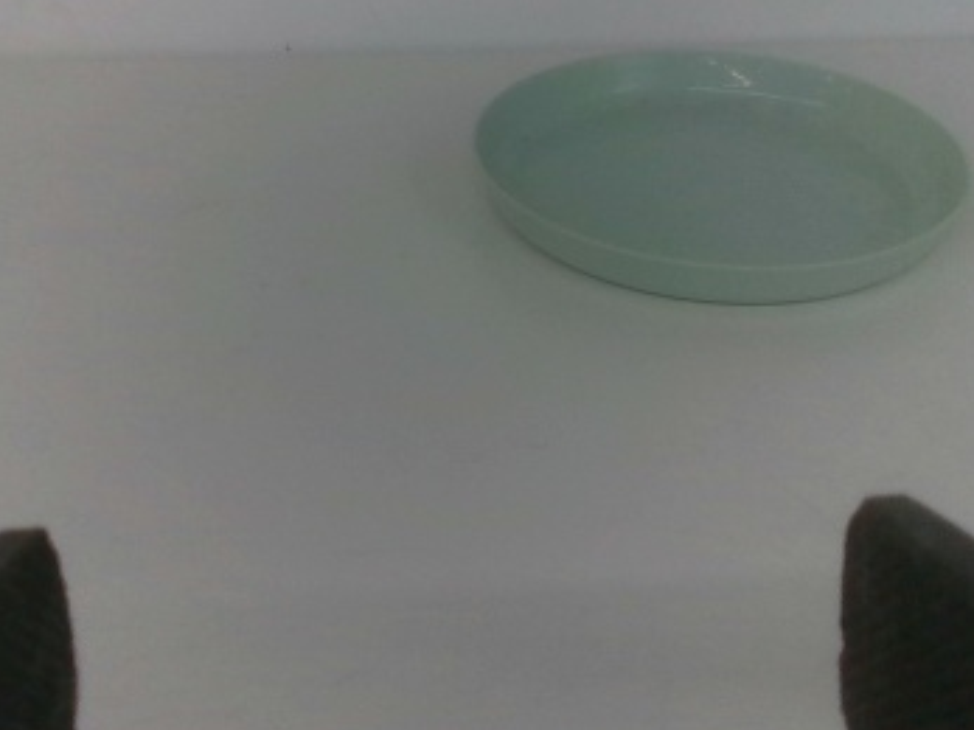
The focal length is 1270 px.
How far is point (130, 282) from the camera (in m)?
0.452
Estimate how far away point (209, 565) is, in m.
0.332
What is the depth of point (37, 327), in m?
0.428
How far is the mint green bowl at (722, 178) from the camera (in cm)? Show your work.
Physical span ~ 17.9 cm
Opposite edges: (489, 178), (966, 178)
Span in the image = 966 - 489 = 477 px
Depth = focal length * physical span / span in the image = 1270 * 17.9 / 477 = 47.7 cm
